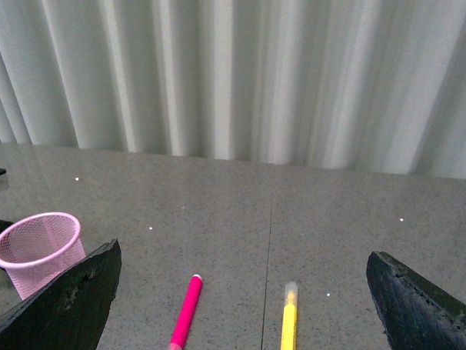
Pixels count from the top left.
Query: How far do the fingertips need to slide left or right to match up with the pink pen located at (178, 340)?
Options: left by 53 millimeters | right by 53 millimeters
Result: left by 53 millimeters
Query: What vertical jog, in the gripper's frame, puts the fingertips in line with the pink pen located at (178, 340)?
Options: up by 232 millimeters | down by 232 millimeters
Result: down by 232 millimeters
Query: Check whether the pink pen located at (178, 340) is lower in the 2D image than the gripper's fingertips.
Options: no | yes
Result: yes
